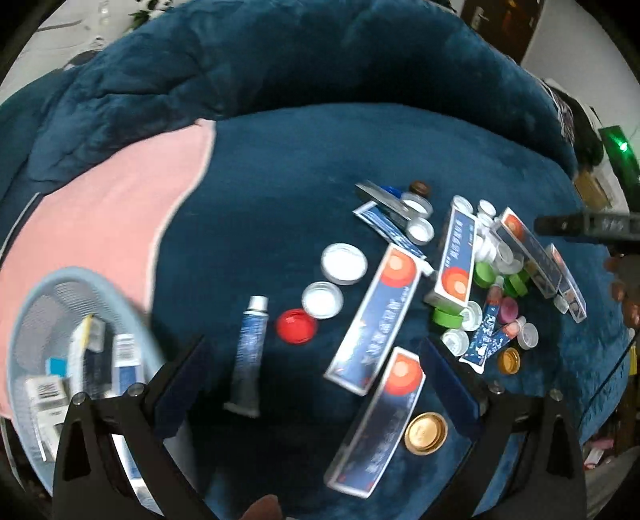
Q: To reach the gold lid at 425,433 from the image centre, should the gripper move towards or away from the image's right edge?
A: Towards.
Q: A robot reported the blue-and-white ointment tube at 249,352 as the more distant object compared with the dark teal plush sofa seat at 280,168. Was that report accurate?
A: No.
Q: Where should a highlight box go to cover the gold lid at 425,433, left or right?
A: Right.
